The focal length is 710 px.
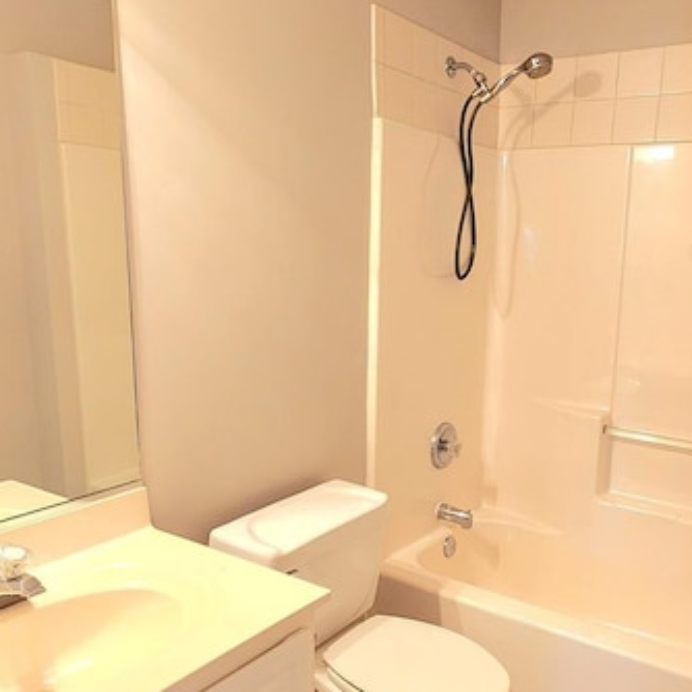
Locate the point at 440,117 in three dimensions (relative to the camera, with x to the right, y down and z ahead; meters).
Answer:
(0.31, -0.72, 2.31)

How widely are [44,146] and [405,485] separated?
146 cm

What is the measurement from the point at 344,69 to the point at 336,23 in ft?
0.36

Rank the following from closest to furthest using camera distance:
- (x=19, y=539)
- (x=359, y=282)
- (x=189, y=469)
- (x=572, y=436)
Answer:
(x=19, y=539), (x=189, y=469), (x=359, y=282), (x=572, y=436)

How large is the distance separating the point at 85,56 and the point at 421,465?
5.07 ft

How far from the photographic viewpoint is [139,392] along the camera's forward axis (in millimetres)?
1593

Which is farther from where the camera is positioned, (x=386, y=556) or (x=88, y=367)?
(x=386, y=556)

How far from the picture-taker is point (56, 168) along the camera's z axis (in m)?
1.45

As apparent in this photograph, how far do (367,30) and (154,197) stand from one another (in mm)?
855

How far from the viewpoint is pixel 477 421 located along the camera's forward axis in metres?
2.72

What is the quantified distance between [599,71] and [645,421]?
1.18m

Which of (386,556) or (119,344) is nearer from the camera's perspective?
(119,344)

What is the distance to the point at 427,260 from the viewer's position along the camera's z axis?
233 centimetres

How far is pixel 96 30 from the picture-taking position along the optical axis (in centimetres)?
147

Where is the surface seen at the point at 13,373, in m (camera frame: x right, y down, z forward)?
(-0.61, 0.06, 1.41)

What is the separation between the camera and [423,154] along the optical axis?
7.40 ft

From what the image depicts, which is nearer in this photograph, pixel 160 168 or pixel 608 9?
pixel 160 168

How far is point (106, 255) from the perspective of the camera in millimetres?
1531

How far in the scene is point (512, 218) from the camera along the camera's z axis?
2608 mm

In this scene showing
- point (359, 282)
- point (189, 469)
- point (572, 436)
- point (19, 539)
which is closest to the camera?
point (19, 539)

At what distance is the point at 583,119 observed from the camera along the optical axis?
241 cm

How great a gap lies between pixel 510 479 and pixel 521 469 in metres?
0.07

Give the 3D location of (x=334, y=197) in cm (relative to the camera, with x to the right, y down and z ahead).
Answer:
(-2, -40, 200)
